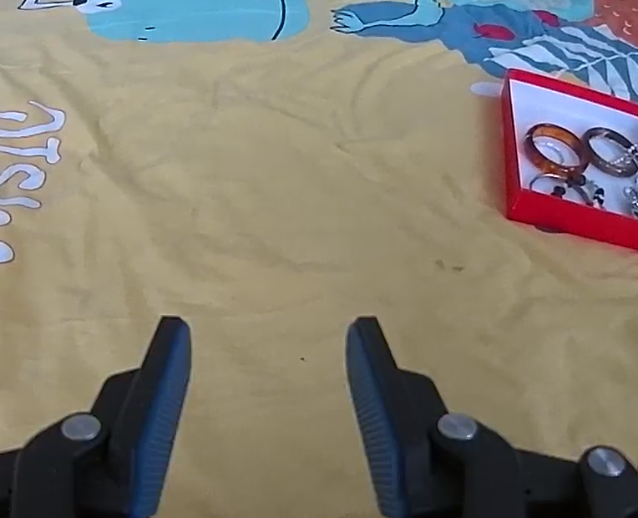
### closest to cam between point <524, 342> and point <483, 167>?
Going with point <524, 342>.

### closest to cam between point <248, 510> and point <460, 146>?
Going with point <248, 510>.

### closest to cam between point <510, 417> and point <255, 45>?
Going with point <510, 417>.

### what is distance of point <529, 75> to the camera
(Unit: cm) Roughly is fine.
The depth is 52 cm.

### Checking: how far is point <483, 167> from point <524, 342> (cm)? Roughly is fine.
~19 cm

